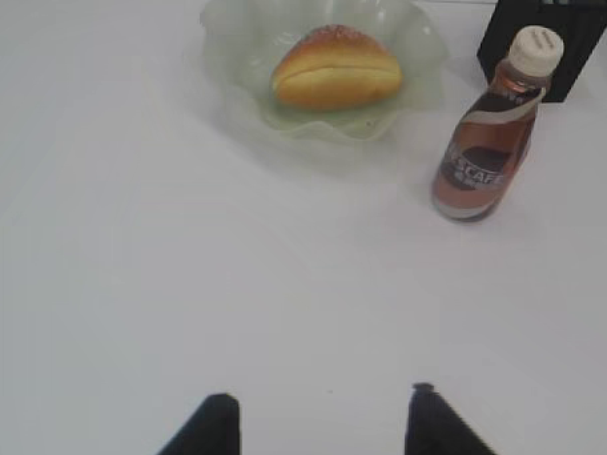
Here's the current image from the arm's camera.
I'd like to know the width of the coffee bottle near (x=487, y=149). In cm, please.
4.5 cm

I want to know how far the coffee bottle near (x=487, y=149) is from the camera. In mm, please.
467 mm

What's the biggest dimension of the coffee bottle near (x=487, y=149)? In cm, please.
16.1 cm

